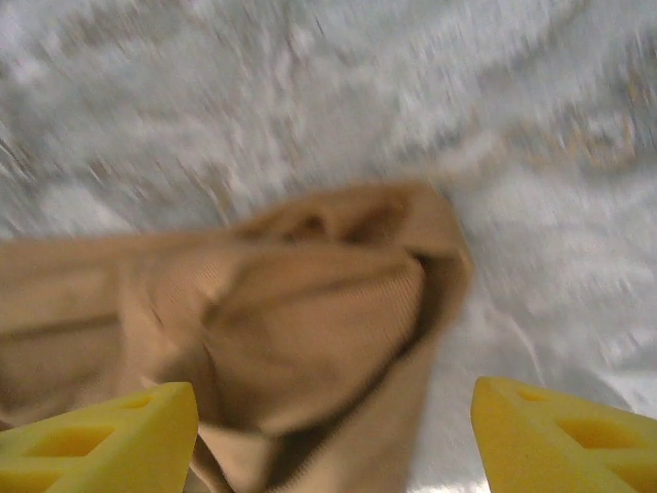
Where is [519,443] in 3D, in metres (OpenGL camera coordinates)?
(0.034, -0.035, -0.072)

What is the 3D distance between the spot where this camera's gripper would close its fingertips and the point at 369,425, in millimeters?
74

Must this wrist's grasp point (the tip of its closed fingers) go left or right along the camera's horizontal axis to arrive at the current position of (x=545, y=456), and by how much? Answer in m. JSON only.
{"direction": "right", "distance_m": 0.034}

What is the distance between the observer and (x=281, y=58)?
210 millimetres

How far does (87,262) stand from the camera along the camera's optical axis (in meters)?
0.252

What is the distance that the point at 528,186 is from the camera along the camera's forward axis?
16.5 centimetres

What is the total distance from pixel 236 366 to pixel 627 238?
16.5 centimetres

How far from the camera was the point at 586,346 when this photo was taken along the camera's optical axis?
6.16 inches

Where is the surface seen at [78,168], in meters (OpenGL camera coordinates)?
(-0.173, 0.054, -0.273)

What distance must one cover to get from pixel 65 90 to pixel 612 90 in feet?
1.063

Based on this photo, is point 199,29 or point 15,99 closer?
point 199,29

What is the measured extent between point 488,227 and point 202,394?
0.141 meters

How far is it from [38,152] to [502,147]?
1.022 ft

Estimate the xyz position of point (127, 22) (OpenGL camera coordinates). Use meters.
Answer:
(-0.130, 0.144, -0.254)

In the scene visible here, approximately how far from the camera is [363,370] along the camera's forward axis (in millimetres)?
155

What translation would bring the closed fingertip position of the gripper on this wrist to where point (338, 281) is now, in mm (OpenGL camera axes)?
(2, 21, -68)

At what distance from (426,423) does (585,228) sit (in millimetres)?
107

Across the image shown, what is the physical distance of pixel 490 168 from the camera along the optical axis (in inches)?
6.71

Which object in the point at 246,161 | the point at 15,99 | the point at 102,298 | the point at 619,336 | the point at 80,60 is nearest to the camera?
the point at 619,336

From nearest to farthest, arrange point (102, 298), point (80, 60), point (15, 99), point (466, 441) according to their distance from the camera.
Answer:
point (466, 441) < point (102, 298) < point (80, 60) < point (15, 99)

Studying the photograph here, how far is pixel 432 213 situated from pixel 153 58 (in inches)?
7.90

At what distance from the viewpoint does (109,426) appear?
2.79 inches

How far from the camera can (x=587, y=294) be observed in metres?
0.156

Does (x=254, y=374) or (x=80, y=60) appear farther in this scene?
(x=80, y=60)

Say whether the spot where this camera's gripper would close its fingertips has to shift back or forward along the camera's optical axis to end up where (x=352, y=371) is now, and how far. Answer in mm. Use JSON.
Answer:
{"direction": "forward", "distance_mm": 63}

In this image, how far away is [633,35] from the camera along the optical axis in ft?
0.494
